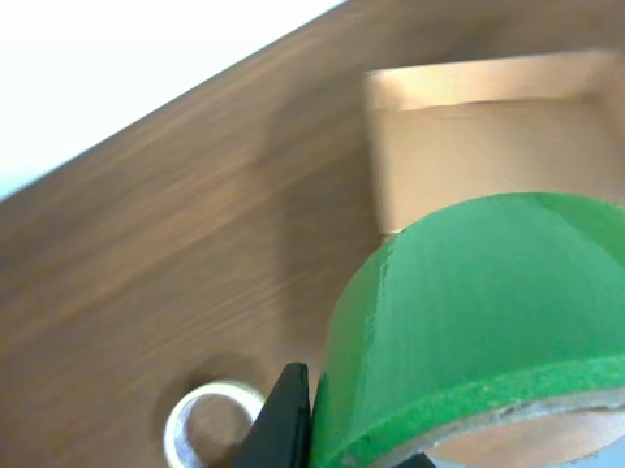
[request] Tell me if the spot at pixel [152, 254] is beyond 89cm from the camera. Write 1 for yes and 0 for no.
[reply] 0
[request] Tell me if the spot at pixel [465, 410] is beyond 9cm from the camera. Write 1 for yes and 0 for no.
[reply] 0
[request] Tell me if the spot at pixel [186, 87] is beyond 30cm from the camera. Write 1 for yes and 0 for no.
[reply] 1
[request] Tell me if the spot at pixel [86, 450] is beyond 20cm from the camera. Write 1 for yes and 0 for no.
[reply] 1
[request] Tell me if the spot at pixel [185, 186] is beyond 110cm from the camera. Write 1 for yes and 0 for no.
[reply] 0
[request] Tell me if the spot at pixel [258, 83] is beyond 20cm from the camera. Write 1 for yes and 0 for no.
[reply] 1
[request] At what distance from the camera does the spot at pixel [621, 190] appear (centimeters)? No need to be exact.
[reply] 38cm
